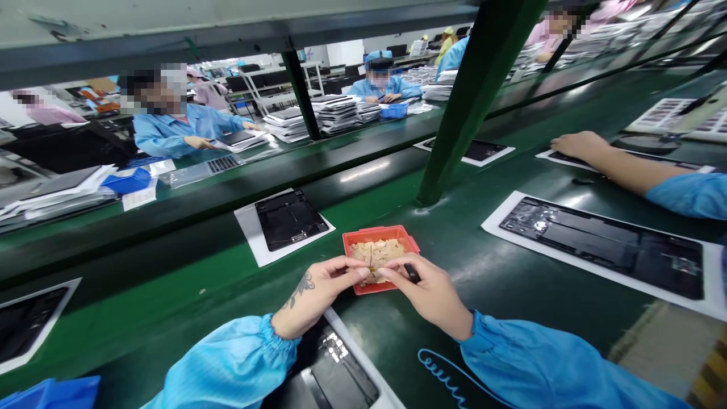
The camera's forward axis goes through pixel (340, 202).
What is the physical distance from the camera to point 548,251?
1.106 ft

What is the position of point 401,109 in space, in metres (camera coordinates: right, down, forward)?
(0.339, -0.692, 1.005)

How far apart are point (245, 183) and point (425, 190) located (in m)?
0.67

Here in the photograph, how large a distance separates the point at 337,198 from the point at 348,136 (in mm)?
647

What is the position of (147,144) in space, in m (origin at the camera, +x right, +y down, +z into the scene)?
(-0.951, -0.382, 0.881)

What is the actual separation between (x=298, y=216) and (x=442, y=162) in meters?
0.39

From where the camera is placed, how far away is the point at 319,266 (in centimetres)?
24.3

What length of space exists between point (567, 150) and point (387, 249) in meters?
0.70

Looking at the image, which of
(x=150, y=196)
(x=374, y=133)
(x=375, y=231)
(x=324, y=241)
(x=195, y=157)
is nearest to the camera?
(x=375, y=231)

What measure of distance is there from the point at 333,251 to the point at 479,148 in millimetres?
733

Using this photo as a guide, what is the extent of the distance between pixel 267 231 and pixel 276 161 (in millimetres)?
506

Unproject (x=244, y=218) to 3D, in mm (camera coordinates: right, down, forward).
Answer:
(-287, 61, 533)

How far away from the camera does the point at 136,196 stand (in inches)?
28.71

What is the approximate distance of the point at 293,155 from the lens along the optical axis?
0.87 metres

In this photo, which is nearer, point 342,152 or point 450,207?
point 450,207

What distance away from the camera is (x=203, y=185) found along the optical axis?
748 millimetres

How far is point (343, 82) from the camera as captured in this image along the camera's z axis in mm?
2840

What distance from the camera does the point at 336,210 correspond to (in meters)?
0.51

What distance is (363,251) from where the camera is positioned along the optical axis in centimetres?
38.0

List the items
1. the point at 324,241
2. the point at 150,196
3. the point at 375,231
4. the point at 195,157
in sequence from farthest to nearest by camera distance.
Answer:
the point at 195,157
the point at 150,196
the point at 324,241
the point at 375,231

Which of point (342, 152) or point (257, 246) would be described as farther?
point (342, 152)

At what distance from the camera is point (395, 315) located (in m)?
0.30
